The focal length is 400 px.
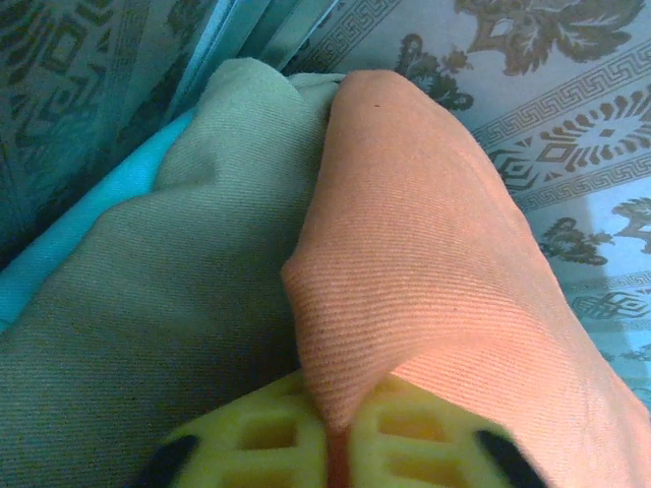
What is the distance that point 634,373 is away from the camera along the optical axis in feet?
1.063

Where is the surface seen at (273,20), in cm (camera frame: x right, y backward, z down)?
(-2.6, -18.0, -10.2)

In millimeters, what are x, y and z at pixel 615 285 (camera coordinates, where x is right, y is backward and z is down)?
(187, -256, 26)

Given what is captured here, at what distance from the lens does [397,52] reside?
0.193 m

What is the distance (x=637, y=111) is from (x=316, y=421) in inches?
7.51

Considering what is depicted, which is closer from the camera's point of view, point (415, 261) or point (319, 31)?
point (415, 261)

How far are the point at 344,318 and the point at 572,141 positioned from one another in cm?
17.8

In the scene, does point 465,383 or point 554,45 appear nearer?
point 465,383

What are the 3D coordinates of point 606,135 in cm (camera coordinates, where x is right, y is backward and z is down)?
(13.0, -18.3, -5.1)

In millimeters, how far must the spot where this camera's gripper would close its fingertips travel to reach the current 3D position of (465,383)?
32

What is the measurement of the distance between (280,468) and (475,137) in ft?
0.653

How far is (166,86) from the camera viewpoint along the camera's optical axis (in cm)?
18.1

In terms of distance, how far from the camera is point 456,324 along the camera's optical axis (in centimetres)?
8.7

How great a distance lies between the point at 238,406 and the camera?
0.244 feet

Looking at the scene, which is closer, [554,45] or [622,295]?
[554,45]

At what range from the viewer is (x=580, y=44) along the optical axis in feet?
0.520

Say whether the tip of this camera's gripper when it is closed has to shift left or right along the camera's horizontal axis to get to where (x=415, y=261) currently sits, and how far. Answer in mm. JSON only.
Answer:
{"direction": "right", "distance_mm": 17}

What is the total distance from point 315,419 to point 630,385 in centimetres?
39.2

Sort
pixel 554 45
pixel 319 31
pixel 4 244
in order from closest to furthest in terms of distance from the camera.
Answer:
pixel 4 244, pixel 554 45, pixel 319 31

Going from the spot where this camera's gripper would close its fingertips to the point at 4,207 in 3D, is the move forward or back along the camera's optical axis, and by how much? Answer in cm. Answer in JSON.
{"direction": "forward", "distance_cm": 2.6}

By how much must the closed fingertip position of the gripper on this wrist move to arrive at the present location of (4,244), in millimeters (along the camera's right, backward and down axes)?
(-117, -45, -34)

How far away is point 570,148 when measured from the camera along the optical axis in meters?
0.196

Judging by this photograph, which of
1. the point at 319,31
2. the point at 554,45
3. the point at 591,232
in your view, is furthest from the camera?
the point at 591,232

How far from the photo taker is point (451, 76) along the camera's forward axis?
192mm

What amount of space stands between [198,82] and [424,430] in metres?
0.203

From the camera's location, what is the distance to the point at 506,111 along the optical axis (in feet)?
0.636

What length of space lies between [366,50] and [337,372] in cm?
17.7
